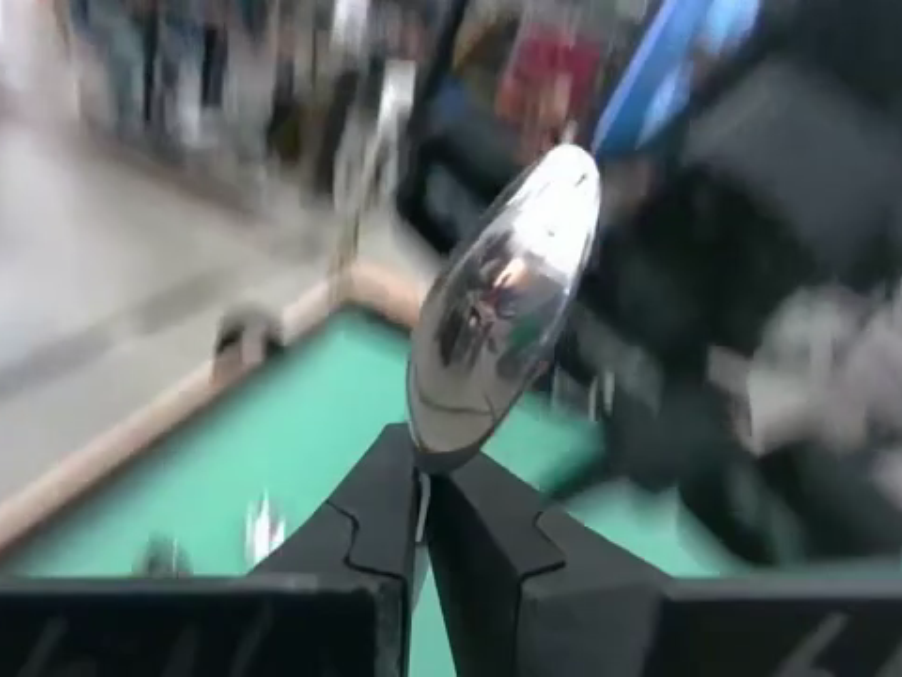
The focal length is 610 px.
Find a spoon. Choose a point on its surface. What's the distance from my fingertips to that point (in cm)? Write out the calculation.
Where the fingertips would meet: pixel (420, 451), depth: about 11.0 cm
Spoon: pixel (504, 299), depth: about 6.6 cm
Forward = object depth - fingertip depth = 6.6 - 11.0 = -4.4 cm
Right of the fingertips: about 0.5 cm
Down from the fingertips: about -2.4 cm
Distance = sqrt(forward^2 + right^2 + down^2) = sqrt((-4.4)^2 + 0.5^2 + (-2.4)^2) = 5.0 cm
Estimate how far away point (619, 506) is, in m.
0.583
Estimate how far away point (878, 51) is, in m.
0.146
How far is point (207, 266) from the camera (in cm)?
278.7
